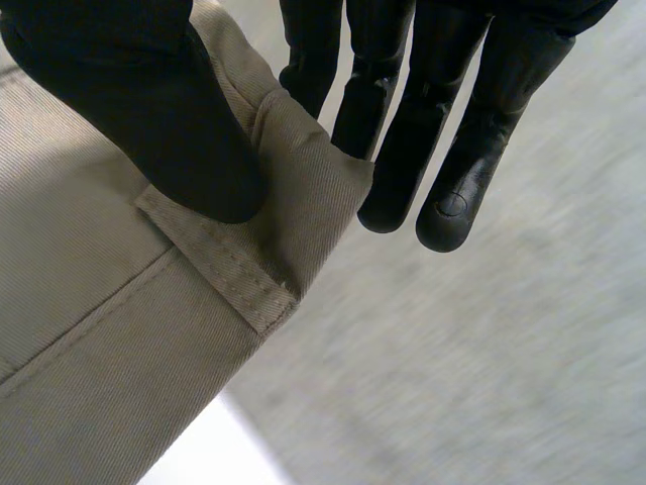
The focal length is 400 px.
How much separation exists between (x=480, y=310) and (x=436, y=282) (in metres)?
0.080

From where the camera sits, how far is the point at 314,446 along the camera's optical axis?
66.7 cm

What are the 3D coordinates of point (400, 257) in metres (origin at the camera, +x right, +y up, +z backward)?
(0.134, -0.030, -0.661)

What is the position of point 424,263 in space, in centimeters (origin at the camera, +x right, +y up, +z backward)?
(17.1, -3.9, -65.0)

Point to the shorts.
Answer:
[102,334]

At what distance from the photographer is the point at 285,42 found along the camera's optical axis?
2.489ft

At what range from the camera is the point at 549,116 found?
2.054 feet

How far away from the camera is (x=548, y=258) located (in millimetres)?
605

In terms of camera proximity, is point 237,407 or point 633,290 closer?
point 633,290

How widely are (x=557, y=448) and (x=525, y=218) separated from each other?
0.342 meters

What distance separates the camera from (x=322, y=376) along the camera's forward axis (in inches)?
26.58

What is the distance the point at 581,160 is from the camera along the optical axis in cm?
60.9

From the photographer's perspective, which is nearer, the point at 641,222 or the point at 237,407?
the point at 641,222

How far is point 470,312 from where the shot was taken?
62.5 centimetres

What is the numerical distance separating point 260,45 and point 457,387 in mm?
707

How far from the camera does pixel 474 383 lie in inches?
24.17

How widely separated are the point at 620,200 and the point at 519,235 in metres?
0.151
